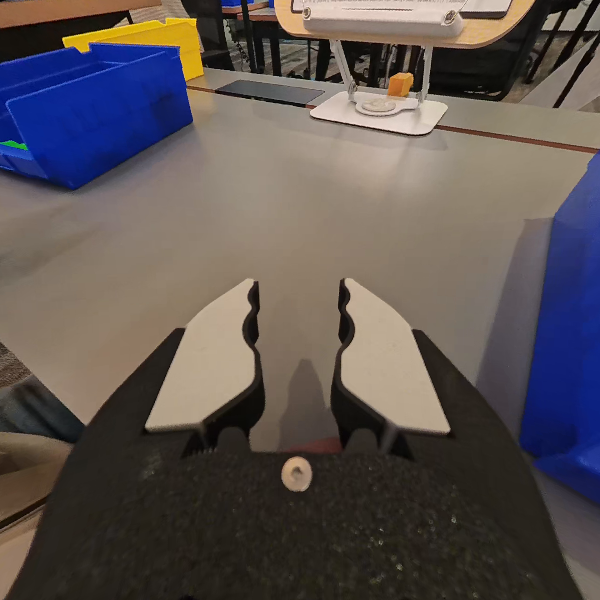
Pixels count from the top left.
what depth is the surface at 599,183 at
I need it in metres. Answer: I'd say 0.192 m.
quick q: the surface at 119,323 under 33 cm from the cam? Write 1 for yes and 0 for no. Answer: 1
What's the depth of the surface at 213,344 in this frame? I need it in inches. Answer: Approximately 3.3 in.
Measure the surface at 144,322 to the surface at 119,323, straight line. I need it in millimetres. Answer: They're about 22 mm apart.
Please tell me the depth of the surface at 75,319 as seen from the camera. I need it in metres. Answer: It's roughly 0.218 m from the lens.
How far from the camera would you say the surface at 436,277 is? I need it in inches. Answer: It's about 9.1 in away.
